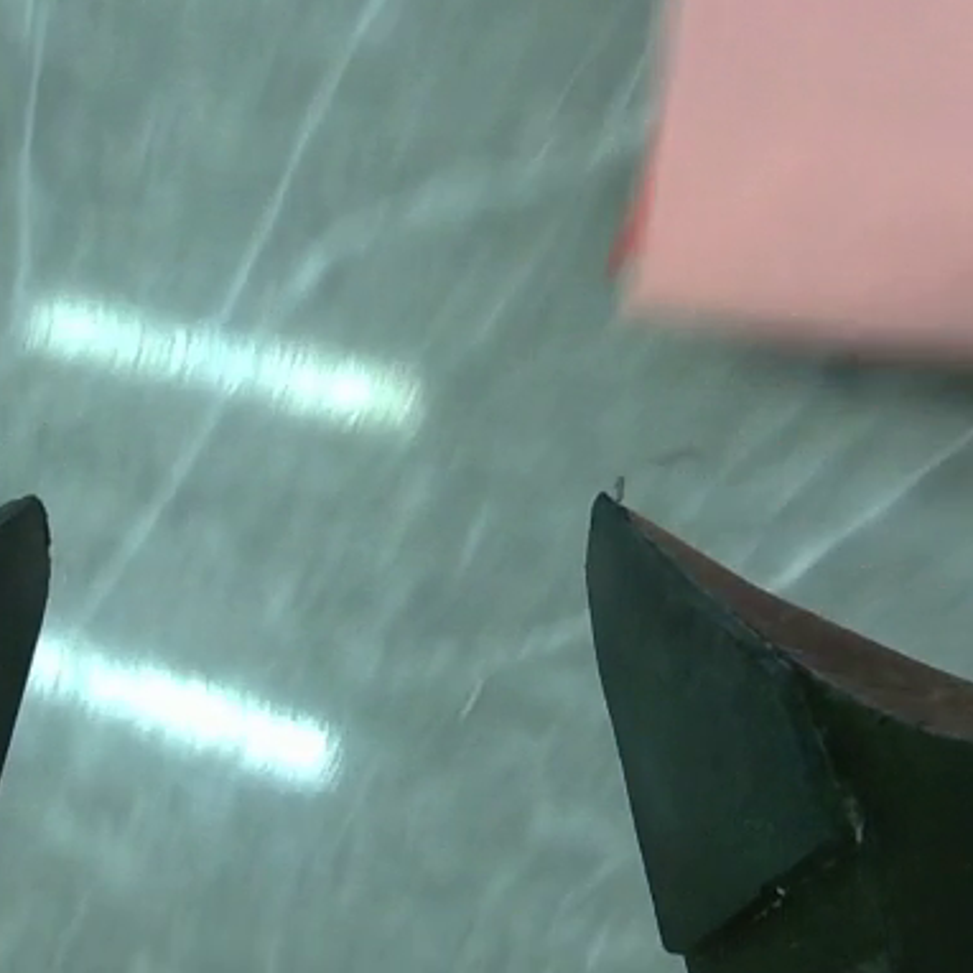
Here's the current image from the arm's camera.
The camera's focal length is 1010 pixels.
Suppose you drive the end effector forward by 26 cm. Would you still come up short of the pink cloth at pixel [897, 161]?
No
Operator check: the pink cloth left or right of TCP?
Right
